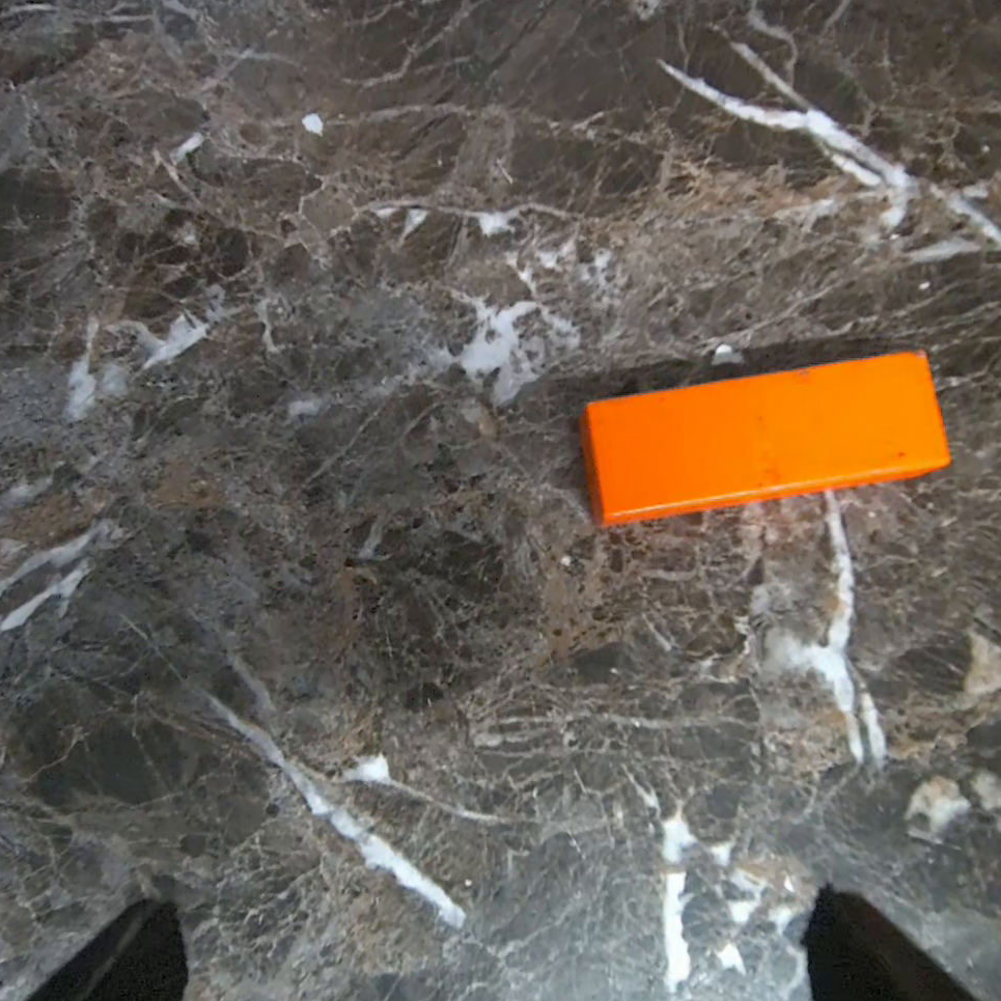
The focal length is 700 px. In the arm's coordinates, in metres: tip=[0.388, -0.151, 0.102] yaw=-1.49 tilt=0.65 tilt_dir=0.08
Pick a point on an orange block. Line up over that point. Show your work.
Orange block: pixel (732, 442)
Going straight down, the gripper lands at: (485, 806)
Offset right in the image: about 0.063 m
Offset up in the image: about 0.084 m
Image right, in the arm's axes = (cos(yaw), sin(yaw)) = (cos(-1.49), sin(-1.49)) = (0.081, -0.997)
Image up, in the arm's axes = (-sin(yaw), cos(yaw)) = (0.997, 0.081)
Move = offset right * image right + offset up * image up = 0.063 * (0.081, -0.997) + 0.084 * (0.997, 0.081) = (0.089, -0.056) m
New position = tip + move = (0.388, -0.151) + (0.089, -0.056) = (0.477, -0.207) m
Distance to move = sqrt(0.089^2 + (-0.056)^2) = 0.105 m
Already lined up (within 0.02 m)? 0.105 >= 0.02, so no
